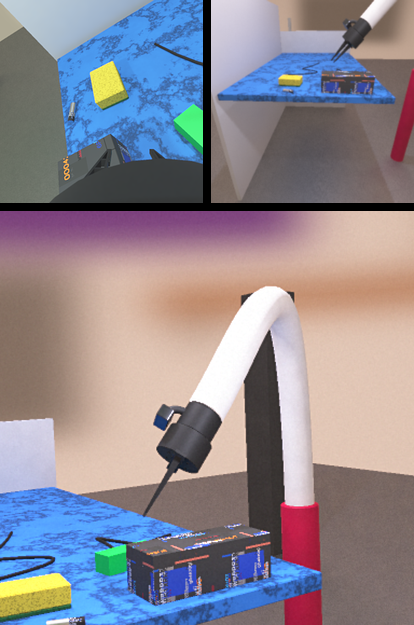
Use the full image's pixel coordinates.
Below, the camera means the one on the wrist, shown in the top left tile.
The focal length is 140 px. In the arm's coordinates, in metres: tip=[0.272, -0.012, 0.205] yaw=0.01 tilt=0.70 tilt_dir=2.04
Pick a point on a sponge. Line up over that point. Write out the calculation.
Sponge: at (107, 86)
Spot straight below the gripper: (151, 168)
Gap right in the picture ~ -0.066 m
Gap up in the picture ~ 0.157 m
Picture right, in the arm's axes = (cos(yaw), sin(yaw)) = (cos(0.01), sin(0.01)) = (1.000, 0.010)
Picture up, in the arm's axes = (-sin(yaw), cos(yaw)) = (-0.010, 1.000)
Move = gap right * picture right + gap up * picture up = -0.066 * (1.000, 0.010) + 0.157 * (-0.010, 1.000) = (-0.068, 0.156) m
New position = tip + move = (0.272, -0.012) + (-0.068, 0.156) = (0.204, 0.144) m
Distance to move = sqrt((-0.068)**2 + 0.156**2) = 0.170 m
Lined up already (within 0.02 m)? 0.170 >= 0.02, so no
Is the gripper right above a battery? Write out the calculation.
Battery: at (72, 112)
Spot straight below the gripper: (151, 168)
Gap right in the picture ~ -0.170 m
Gap up in the picture ~ 0.124 m
Picture right, in the arm's axes = (cos(yaw), sin(yaw)) = (cos(0.01), sin(0.01)) = (1.000, 0.010)
Picture up, in the arm's axes = (-sin(yaw), cos(yaw)) = (-0.010, 1.000)
Move = gap right * picture right + gap up * picture up = -0.170 * (1.000, 0.010) + 0.124 * (-0.010, 1.000) = (-0.171, 0.122) m
New position = tip + move = (0.272, -0.012) + (-0.171, 0.122) = (0.101, 0.110) m
Distance to move = sqrt((-0.171)**2 + 0.122**2) = 0.210 m
Lined up (within 0.02 m)? 0.210 >= 0.02, so no
